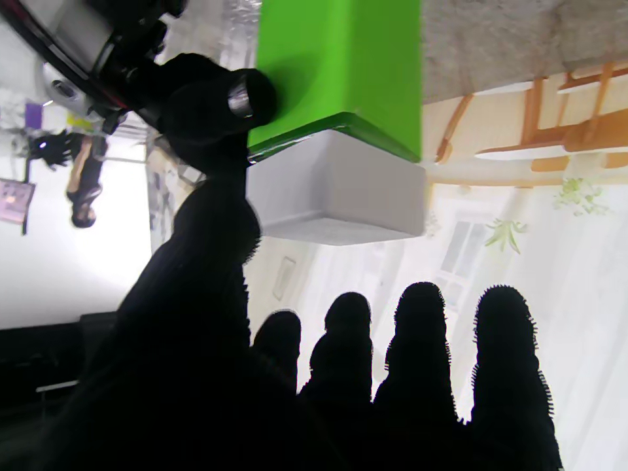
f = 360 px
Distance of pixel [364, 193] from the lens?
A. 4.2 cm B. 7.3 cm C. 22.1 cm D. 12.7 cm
D
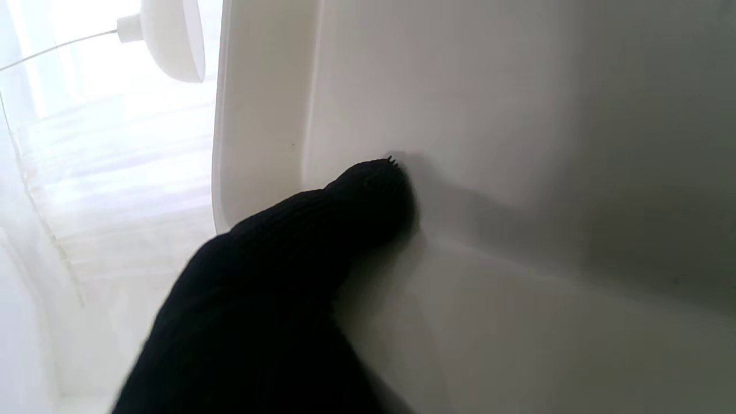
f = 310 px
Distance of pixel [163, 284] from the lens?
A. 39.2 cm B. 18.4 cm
A
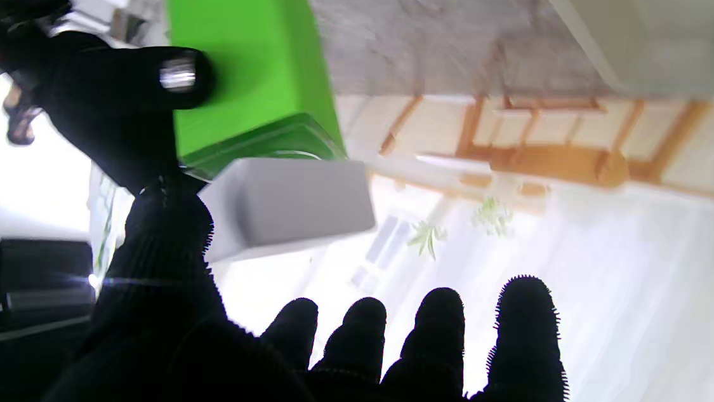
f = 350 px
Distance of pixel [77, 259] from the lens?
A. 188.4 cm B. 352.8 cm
B
